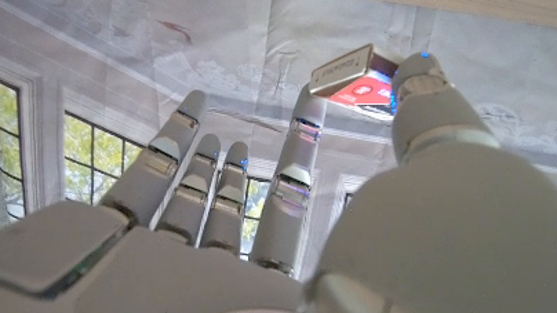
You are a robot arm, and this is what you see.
Question: Report the depth value at the point at column 543, row 168. Report lengths in metres. Return JSON.
Answer: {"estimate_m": 0.597}

Question: Report the depth value at the point at column 0, row 217. Report lengths in metres. Return JSON.
Answer: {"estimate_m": 0.662}

Question: Report the depth value at the point at column 101, row 2. Report lengths in metres. Return JSON.
Answer: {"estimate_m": 0.468}

Question: Report the depth value at the point at column 88, row 195. Report lengths in metres. Return JSON.
Answer: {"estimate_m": 0.515}

Question: Report the depth value at the point at column 549, row 37. Report lengths in metres. Return JSON.
Answer: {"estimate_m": 0.577}

Question: Report the depth value at the point at column 71, row 72. Report lengths in metres. Return JSON.
Answer: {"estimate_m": 0.478}

